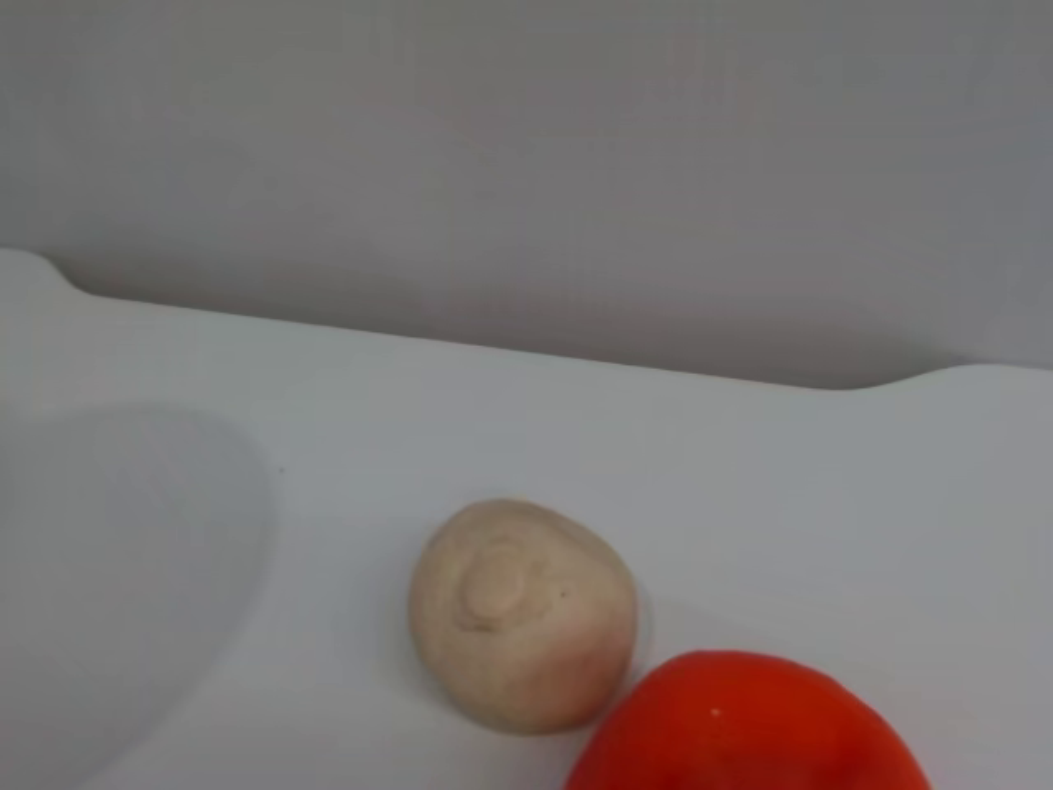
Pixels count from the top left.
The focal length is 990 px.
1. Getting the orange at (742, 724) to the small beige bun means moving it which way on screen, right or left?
left
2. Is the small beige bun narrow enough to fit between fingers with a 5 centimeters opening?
no
